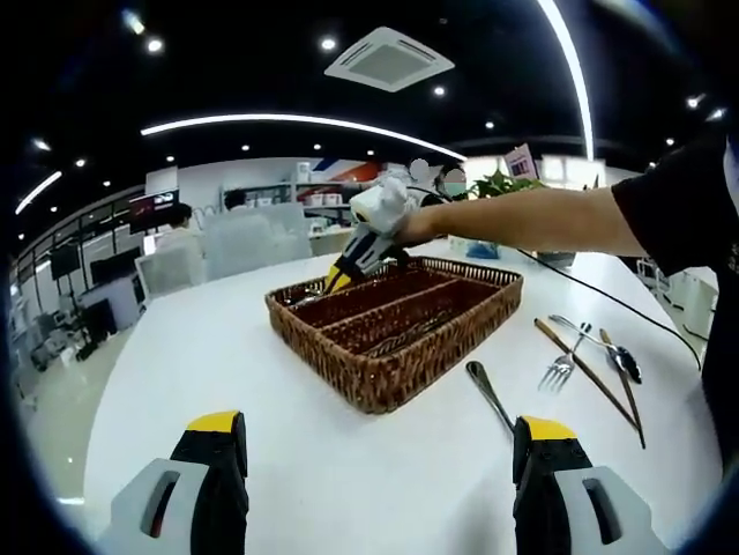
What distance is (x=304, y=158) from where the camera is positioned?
4.57 meters

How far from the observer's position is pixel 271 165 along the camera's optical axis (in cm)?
425.1

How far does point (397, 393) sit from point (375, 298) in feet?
0.68

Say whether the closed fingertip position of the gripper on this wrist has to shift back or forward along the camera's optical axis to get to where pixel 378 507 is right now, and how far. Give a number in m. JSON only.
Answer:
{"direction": "back", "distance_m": 0.022}

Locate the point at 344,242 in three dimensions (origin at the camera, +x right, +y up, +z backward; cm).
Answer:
(-50.0, 76.3, -308.0)

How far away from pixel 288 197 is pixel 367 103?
2660 millimetres

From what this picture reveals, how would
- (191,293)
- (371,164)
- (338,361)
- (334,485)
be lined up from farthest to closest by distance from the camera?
(371,164), (191,293), (338,361), (334,485)

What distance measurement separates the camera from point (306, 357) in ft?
0.79

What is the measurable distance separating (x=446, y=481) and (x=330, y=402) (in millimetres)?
116

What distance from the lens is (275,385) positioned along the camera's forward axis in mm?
212

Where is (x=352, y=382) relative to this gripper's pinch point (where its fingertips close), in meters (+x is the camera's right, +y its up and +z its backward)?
(-0.021, -0.012, -0.055)

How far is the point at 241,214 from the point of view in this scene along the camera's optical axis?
824mm

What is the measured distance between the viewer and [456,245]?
2.967ft

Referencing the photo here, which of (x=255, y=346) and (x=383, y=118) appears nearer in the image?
(x=255, y=346)

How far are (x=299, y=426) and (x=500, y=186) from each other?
813mm

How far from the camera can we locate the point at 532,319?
32.3 cm

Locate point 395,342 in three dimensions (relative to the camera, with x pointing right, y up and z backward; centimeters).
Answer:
(1.4, -4.8, -27.9)

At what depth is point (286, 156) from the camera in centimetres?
423.9

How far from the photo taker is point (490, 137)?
12.159 feet

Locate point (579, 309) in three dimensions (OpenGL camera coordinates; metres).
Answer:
(0.359, -0.015, -0.342)

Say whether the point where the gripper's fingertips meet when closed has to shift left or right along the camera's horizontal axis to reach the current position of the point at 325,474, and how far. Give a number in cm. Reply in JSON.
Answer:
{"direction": "left", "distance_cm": 3.5}

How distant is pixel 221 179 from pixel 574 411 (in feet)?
18.36

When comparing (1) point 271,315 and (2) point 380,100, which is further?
(2) point 380,100

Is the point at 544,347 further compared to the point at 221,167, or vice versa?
the point at 221,167

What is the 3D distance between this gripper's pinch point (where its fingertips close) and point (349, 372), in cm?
5.8

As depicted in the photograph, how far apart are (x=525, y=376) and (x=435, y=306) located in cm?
16.4

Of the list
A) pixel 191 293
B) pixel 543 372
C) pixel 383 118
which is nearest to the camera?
pixel 543 372
